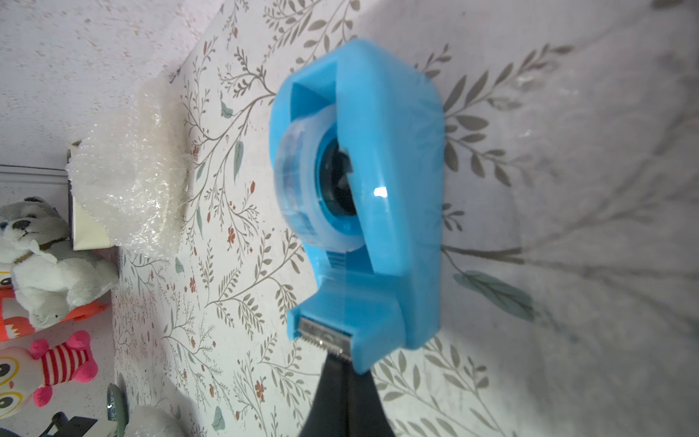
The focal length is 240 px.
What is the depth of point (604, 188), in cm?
6.7
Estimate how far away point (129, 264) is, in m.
0.491
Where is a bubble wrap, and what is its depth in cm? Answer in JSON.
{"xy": [127, 167], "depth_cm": 24.0}
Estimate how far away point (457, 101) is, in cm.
9.1
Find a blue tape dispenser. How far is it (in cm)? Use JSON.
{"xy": [358, 126], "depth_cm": 6.8}
